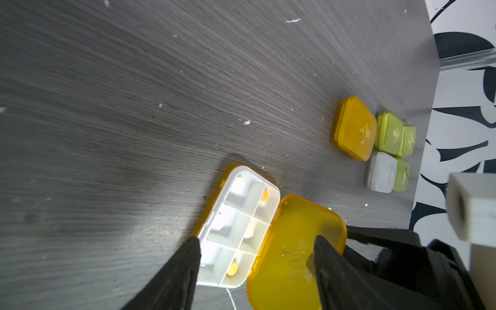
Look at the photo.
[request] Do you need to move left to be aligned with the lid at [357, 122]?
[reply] No
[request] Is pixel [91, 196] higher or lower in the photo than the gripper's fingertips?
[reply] Higher
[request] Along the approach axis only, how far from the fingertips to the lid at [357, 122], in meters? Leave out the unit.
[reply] 0.174
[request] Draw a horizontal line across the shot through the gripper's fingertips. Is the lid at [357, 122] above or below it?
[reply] Above
